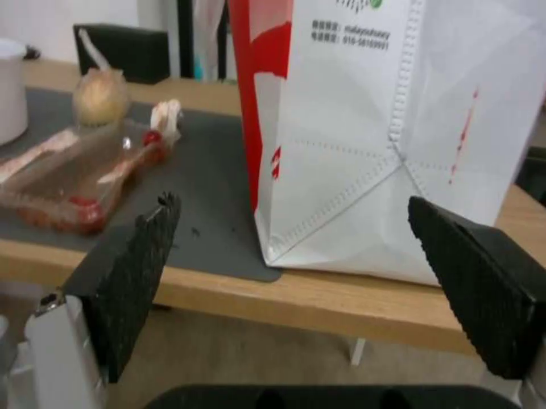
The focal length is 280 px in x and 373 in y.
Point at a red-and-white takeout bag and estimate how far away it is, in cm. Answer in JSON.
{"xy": [387, 137], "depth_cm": 22.5}
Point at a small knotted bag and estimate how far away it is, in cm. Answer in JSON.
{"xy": [101, 96], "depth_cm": 46.7}
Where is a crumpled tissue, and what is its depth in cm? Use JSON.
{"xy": [166, 116], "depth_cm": 46.3}
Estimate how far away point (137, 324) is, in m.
0.086
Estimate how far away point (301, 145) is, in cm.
23.7
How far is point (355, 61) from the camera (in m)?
0.210
